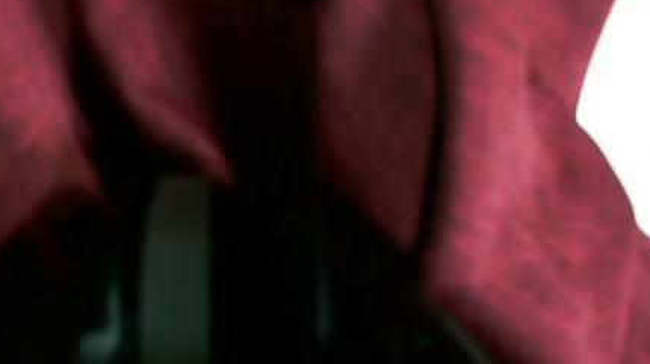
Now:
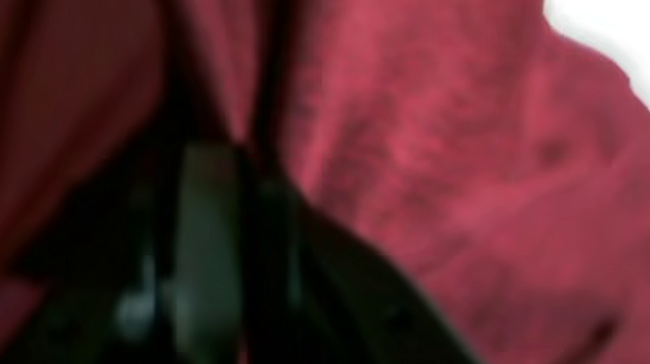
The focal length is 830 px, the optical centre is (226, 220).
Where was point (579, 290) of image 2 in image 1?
out of view
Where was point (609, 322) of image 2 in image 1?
out of view
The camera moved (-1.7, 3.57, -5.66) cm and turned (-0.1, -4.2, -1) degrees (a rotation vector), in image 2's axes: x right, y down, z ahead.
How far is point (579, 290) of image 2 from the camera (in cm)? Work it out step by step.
Match in image 1: out of view, so can't triangulate
Depth ≈ 19.7 cm
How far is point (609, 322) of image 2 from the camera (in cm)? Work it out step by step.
Match in image 1: out of view, so can't triangulate
Depth ≈ 20.0 cm
